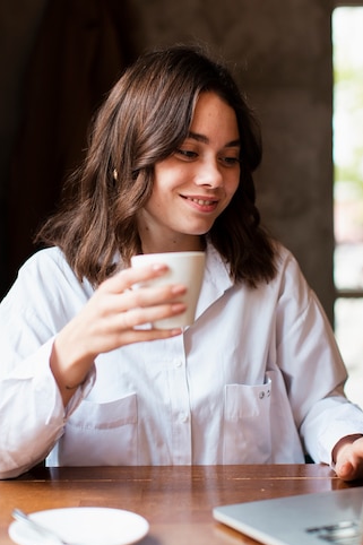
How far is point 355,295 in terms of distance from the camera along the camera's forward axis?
4.52 m

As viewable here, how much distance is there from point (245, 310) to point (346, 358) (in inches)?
155

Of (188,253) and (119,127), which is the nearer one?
(188,253)

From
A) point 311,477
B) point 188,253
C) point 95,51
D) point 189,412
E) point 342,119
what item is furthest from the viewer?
point 342,119

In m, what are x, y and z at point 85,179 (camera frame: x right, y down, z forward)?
(-0.20, -0.19, 1.77)

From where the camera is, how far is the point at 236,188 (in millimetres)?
1702

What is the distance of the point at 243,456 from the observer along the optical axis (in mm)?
1627

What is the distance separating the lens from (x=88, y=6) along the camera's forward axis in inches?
112

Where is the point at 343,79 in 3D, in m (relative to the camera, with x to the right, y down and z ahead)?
(1.00, -1.20, 5.31)

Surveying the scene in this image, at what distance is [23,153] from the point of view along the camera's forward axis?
9.36 feet

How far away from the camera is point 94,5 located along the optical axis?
284cm

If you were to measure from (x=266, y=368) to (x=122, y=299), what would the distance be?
70cm

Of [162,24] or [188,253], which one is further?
[162,24]

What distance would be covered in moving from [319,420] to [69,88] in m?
1.64

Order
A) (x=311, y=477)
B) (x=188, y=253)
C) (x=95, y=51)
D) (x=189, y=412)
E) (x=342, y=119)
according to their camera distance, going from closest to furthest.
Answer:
(x=188, y=253), (x=311, y=477), (x=189, y=412), (x=95, y=51), (x=342, y=119)

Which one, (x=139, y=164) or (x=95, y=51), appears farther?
(x=95, y=51)

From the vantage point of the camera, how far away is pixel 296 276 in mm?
1774

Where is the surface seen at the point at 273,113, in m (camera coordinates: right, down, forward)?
(0.32, -0.56, 3.03)

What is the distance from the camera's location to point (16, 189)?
2851 mm

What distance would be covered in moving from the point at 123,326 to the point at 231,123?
68 cm

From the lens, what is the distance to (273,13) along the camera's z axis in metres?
2.99

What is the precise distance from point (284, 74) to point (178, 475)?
2.03 metres

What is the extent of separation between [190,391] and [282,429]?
0.22 metres
